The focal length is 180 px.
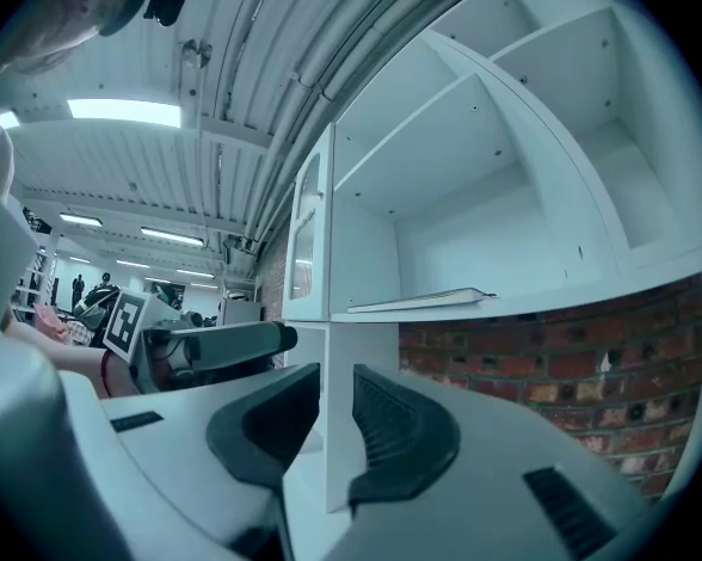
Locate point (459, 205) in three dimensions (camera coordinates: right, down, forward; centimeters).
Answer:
(27.4, -18.6, 40.4)

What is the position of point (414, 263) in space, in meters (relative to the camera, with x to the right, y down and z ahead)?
(0.181, -0.049, 0.498)

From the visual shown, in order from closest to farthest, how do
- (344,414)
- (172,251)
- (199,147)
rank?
1. (344,414)
2. (199,147)
3. (172,251)

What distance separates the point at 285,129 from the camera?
101.0 cm

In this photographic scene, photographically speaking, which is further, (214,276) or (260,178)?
(214,276)

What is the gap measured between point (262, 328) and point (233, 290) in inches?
134.68

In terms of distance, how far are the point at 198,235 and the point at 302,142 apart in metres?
2.967

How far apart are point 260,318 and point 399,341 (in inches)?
95.44

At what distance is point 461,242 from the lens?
395mm

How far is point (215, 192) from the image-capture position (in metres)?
2.000

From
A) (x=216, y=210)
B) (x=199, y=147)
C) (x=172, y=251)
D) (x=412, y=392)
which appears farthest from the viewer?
(x=172, y=251)

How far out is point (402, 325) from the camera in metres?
0.566

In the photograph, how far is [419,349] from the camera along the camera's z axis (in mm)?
506

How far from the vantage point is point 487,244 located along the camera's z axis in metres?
0.345

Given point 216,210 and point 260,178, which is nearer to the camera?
point 260,178

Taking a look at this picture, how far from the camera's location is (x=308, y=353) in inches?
23.00

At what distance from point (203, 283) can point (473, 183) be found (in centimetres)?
442.6

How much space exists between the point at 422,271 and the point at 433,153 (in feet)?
0.948

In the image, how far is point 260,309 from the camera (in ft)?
7.992

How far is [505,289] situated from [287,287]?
0.594 m

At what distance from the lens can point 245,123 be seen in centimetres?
117.0

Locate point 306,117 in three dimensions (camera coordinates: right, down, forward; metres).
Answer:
(-0.361, -1.402, 1.204)

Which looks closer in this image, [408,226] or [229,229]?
[408,226]
